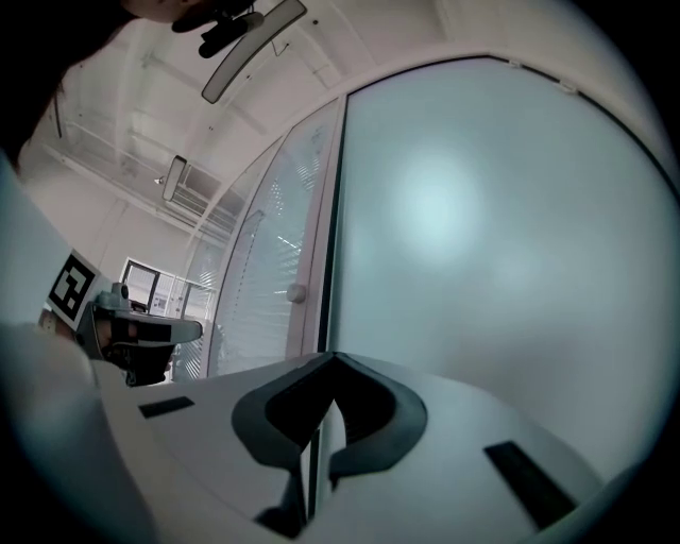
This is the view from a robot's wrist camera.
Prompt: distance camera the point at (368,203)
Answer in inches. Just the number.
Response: 11.3

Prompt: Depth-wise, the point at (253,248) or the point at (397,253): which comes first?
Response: point at (397,253)

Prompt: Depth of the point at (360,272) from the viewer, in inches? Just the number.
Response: 9.7

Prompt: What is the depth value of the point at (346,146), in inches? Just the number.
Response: 16.0

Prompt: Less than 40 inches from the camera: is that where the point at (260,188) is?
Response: yes

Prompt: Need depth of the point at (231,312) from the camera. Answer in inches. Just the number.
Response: 15.7

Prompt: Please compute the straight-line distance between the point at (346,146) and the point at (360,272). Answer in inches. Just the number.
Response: 16.1

